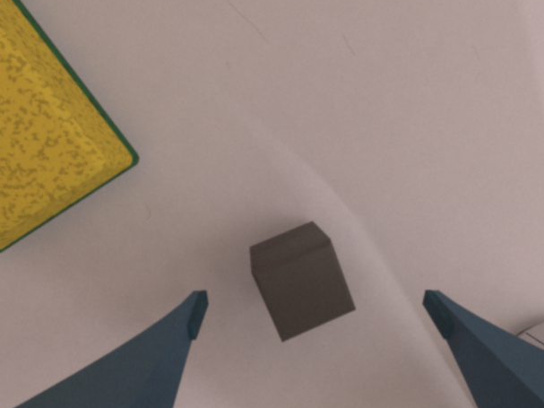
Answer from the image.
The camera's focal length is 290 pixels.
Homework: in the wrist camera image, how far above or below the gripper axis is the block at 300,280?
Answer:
The block at 300,280 is 1.5 cm up.
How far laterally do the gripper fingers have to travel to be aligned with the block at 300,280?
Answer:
Around 0.6 cm to the left.
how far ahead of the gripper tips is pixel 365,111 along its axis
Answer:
3.2 cm along the approach axis.
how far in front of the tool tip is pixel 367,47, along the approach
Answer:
Still 3.7 cm.
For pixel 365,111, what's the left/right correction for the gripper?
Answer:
Estimate: 2.0 cm to the right.
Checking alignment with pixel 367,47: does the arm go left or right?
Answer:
From what I can see, right.
